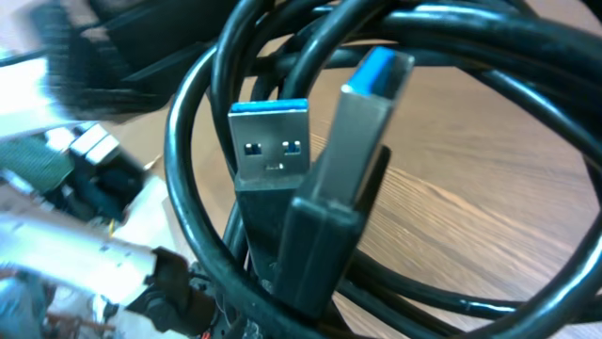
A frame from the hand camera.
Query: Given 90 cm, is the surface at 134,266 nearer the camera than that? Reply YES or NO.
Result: YES.
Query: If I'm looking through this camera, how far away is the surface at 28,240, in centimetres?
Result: 31.8 cm.
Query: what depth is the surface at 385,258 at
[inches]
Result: 16.8 in.
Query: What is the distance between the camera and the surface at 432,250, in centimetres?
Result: 39.8 cm.
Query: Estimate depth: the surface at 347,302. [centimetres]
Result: 41.1 cm.
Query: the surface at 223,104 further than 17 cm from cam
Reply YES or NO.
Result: NO.
